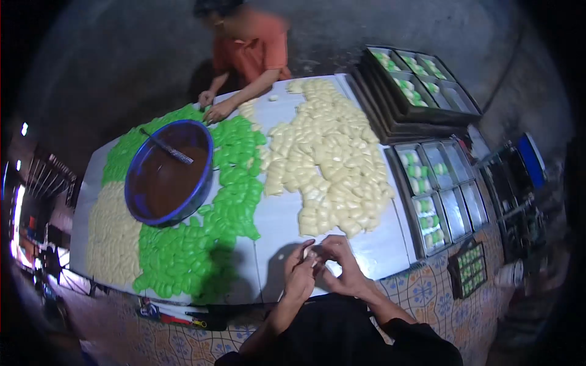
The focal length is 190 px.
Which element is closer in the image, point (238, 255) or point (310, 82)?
point (238, 255)

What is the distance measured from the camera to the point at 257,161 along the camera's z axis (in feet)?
2.228

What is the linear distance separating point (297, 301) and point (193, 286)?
0.394m

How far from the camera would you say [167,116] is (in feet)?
2.681

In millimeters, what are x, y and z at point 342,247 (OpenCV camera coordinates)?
(88, 112, 314)

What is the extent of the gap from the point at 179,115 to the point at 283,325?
3.475ft

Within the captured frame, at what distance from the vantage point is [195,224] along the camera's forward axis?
581mm

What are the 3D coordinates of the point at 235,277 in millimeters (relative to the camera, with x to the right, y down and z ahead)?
(-180, 290, 510)

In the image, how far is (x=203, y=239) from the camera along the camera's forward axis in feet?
1.811

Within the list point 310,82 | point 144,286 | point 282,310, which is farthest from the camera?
point 310,82

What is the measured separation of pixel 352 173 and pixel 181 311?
913mm

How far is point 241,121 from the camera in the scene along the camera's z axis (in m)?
0.759

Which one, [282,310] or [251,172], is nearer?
[282,310]

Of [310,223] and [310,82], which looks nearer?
[310,223]

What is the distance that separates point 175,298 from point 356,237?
2.182 ft

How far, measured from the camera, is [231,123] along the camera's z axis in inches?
30.04

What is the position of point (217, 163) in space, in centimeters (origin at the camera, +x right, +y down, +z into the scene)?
(-29.7, -8.3, 69.0)

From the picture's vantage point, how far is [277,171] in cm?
64.5

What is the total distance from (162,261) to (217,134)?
575 millimetres

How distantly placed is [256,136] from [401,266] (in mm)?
713

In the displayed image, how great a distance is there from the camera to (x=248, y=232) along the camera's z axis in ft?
1.878

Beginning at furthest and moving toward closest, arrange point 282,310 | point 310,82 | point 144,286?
point 310,82
point 144,286
point 282,310

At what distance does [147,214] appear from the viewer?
47.8 centimetres
